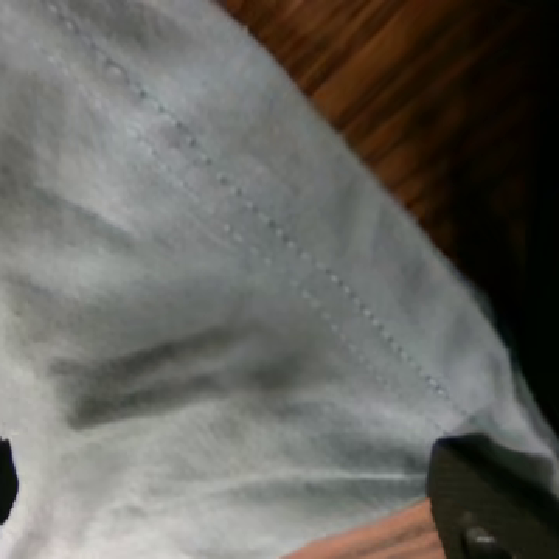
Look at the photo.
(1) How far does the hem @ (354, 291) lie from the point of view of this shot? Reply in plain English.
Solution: Estimated at 81 mm.
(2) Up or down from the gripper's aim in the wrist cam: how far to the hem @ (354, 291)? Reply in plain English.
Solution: Offset is 35 mm up.
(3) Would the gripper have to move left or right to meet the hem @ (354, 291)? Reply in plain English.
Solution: Right, as far as I can tell.
